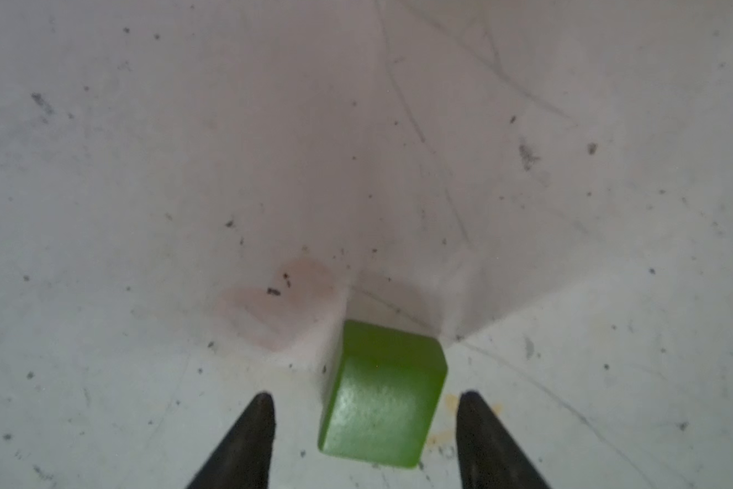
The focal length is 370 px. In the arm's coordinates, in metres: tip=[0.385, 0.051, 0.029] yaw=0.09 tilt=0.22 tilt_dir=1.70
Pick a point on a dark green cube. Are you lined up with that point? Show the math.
Dark green cube: pixel (383, 402)
Going straight down, the gripper lands at: (362, 406)
Gap right in the picture ≈ 0.005 m
Gap up in the picture ≈ 0.002 m
Picture right, in the arm's axes = (cos(yaw), sin(yaw)) = (cos(0.09), sin(0.09)) = (0.996, 0.090)
Picture up, in the arm's axes = (-sin(yaw), cos(yaw)) = (-0.090, 0.996)
Move = gap right * picture right + gap up * picture up = 0.005 * (0.996, 0.090) + 0.002 * (-0.090, 0.996) = (0.005, 0.002) m
New position = tip + move = (0.385, 0.051) + (0.005, 0.002) = (0.390, 0.053) m
Length of the move = sqrt(0.005^2 + 0.002^2) = 0.005 m
Lined up (within 0.02 m)? 0.005 < 0.02, so yes
